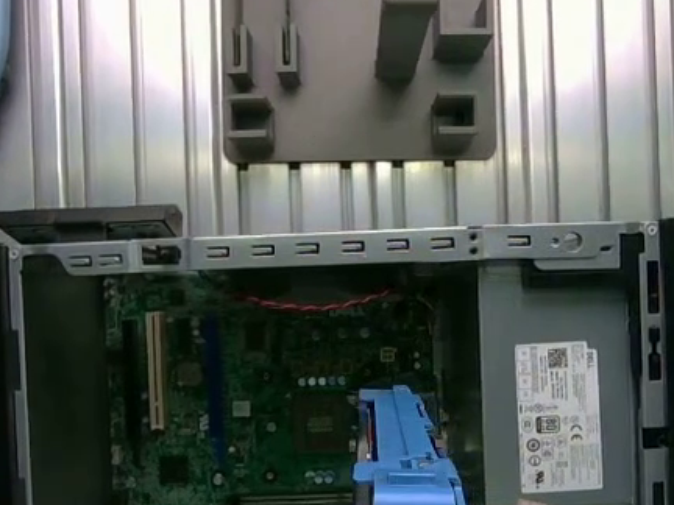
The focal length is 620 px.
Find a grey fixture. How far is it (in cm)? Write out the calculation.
Position in the image: (362, 50)
Edge pixels: (222, 39), (495, 33)
Size in the image = √((495 − 222)² + (39 − 33)²) = 273 px
Physical size ≈ 19.8 cm
Distance = focal length × physical size ÷ size in the image = 620 × 19.8 ÷ 273 = 45.0 cm
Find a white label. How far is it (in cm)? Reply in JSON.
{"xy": [557, 412], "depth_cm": 31.8}
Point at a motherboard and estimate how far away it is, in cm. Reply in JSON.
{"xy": [255, 412], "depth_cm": 46.0}
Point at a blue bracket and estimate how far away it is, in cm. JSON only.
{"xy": [401, 480], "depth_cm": 13.8}
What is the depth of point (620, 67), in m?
0.474
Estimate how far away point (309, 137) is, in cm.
46.8
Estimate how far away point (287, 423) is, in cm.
46.0
